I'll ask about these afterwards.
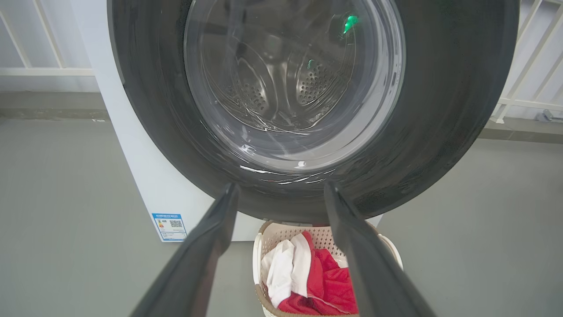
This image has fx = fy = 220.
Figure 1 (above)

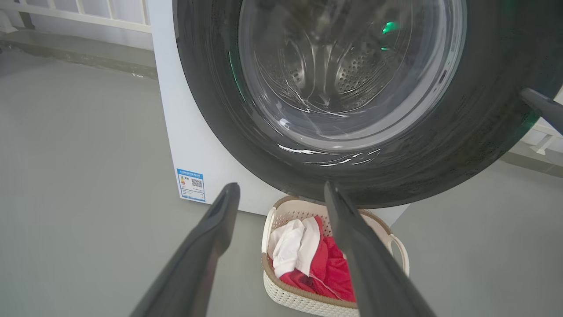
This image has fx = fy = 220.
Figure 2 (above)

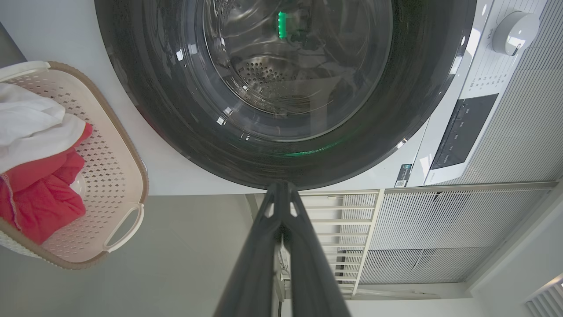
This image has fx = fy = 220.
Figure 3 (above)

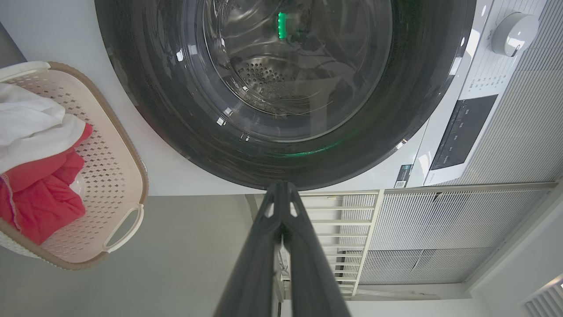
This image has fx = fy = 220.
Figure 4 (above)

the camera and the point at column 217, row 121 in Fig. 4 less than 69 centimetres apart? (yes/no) Yes
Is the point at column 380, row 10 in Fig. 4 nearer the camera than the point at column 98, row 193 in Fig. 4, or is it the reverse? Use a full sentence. In the comparison between the point at column 380, row 10 in Fig. 4 and the point at column 98, row 193 in Fig. 4, the closer to the camera is the point at column 380, row 10 in Fig. 4.
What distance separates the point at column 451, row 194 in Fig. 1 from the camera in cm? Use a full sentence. The range from the camera to the point at column 451, row 194 in Fig. 1 is 90.6 centimetres.
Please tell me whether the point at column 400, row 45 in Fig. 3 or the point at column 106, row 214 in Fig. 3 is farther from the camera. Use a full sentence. Ranking the point at column 400, row 45 in Fig. 3 and the point at column 106, row 214 in Fig. 3 by depth, the farther comes out as the point at column 106, row 214 in Fig. 3.
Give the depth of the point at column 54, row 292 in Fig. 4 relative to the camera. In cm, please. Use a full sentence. From where the picture was taken, the point at column 54, row 292 in Fig. 4 is about 39.7 centimetres away.
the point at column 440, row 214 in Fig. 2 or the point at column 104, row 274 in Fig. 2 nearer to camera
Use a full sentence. Between the point at column 440, row 214 in Fig. 2 and the point at column 104, row 274 in Fig. 2, the one that comes first in depth is the point at column 104, row 274 in Fig. 2.
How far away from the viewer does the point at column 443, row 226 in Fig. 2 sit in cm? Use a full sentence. The depth of the point at column 443, row 226 in Fig. 2 is 77.5 centimetres.
